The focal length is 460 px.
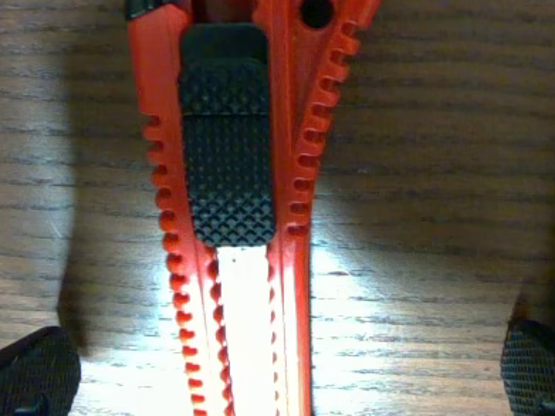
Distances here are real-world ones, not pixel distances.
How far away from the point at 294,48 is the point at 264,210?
2.5 cm

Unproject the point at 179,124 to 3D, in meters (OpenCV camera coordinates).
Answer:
(-0.015, -0.013, 0.070)

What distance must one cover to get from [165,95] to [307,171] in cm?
2.5

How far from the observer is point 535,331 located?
87 mm

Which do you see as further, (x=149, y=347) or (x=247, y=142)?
(x=149, y=347)

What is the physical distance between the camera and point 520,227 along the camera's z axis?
8.5 centimetres

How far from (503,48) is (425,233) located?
3.5 centimetres

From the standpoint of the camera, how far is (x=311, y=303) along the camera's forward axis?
9.5cm

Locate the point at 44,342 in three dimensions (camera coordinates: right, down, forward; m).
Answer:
(-0.043, 0.025, 0.087)

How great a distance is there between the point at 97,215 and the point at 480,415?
0.094 m

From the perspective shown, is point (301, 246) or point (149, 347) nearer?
point (301, 246)

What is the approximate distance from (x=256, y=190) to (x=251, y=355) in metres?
0.039

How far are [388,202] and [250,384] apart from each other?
47mm

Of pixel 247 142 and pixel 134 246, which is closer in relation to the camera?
pixel 247 142

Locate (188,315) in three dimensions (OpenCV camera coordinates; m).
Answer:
(-0.017, 0.020, 0.088)

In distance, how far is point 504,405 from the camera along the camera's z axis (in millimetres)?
102

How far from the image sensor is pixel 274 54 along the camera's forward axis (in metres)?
0.067

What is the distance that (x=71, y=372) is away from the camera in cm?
9.4

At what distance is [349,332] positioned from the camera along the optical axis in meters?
0.098

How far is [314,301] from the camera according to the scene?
9.5cm

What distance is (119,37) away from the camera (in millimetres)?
77
